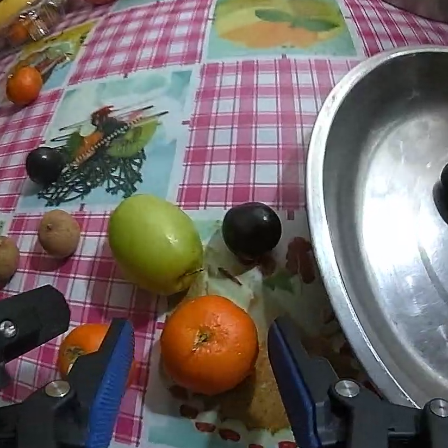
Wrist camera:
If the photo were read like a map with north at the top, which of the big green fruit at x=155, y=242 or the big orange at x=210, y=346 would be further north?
the big green fruit
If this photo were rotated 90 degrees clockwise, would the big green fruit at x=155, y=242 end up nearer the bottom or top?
top
